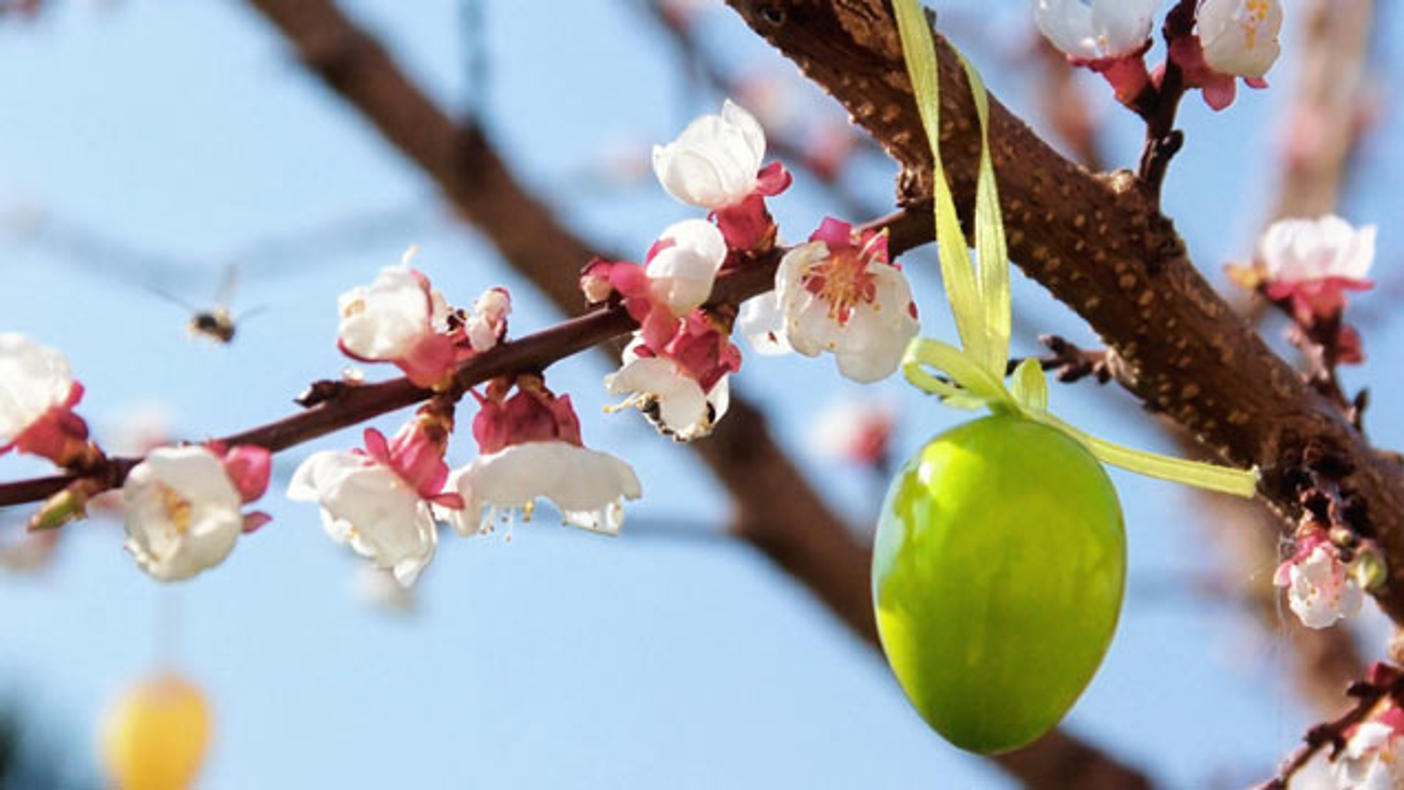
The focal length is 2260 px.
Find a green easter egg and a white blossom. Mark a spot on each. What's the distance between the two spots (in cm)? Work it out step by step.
Green easter egg: at (996, 579), depth ≈ 31.8 cm
White blossom: at (544, 477), depth ≈ 32.3 cm
Offset in the image plane ≈ 6.6 cm
Depth offset = 32.3 - 31.8 = 0.5 cm
Straight-line distance = √(offset in the image plane² + depth offset²) = √(6.6² + 0.5²) = 6.6 cm
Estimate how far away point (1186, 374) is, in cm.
40.0
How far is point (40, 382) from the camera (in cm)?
31.6
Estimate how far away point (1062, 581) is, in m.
0.32
